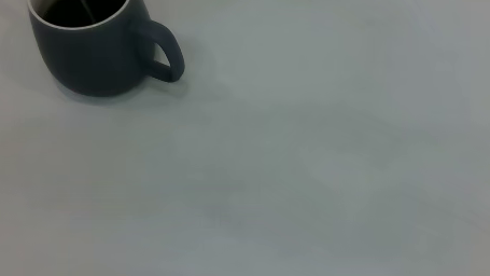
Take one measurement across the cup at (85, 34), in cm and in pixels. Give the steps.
Physical span ≈ 9.2 cm
Edges: (41, 53), (146, 9)
Apparent span = √((146 - 41)² + (53 - 9)²) = 114 px
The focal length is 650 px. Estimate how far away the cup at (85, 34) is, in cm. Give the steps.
Depth = focal length × physical span / apparent span = 650 × 9.2 / 114 = 52.5 cm
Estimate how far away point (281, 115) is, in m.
0.565
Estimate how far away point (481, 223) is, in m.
0.517
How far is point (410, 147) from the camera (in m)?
0.551
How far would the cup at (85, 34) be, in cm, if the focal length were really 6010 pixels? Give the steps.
Depth = focal length × physical span / apparent span = 6010 × 9.2 / 114 = 485.0 cm
